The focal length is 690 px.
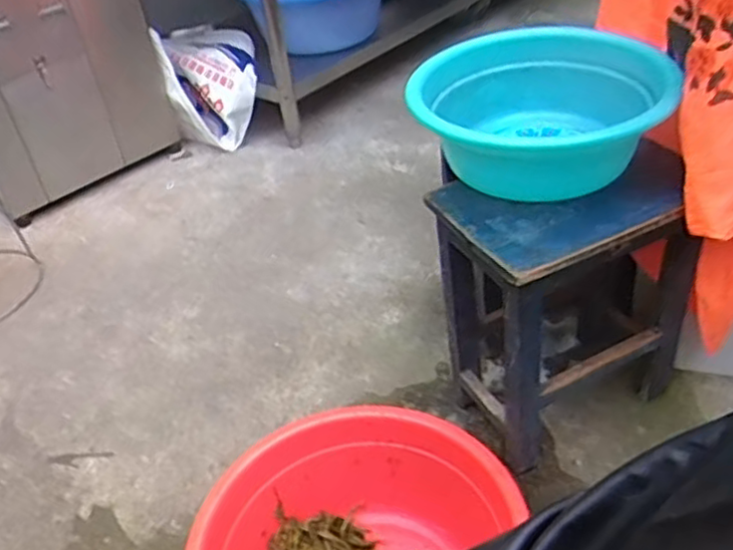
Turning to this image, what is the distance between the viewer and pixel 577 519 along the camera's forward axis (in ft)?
1.041

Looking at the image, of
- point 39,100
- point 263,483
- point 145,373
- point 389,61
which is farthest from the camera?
point 389,61

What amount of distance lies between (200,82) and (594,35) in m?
1.338

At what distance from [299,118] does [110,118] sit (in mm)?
521

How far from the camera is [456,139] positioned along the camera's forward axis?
0.837 metres

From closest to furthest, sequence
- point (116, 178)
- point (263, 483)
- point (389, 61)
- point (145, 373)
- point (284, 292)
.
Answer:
1. point (263, 483)
2. point (145, 373)
3. point (284, 292)
4. point (116, 178)
5. point (389, 61)

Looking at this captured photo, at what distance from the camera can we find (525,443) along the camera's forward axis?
1031mm

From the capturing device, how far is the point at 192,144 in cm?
201.8

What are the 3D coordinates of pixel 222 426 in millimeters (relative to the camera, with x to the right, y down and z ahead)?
(-248, 262, 1185)

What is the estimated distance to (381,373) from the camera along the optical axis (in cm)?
125.2

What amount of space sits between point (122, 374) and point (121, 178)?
2.675ft

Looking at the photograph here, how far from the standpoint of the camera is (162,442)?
117.0cm

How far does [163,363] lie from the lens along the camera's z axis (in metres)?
1.316

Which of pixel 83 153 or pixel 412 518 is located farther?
pixel 83 153

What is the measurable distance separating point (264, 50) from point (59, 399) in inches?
47.59

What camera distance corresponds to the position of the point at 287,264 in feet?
5.045

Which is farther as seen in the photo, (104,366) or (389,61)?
(389,61)

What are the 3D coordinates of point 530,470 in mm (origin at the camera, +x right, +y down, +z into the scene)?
(248, 296, 1041)

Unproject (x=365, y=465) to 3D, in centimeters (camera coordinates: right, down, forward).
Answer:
(-0.2, 27.7, 99.7)

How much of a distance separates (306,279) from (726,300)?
819 mm

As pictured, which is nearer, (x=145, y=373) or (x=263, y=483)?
(x=263, y=483)

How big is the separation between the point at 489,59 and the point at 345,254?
2.168ft

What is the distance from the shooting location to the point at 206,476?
111.0 centimetres
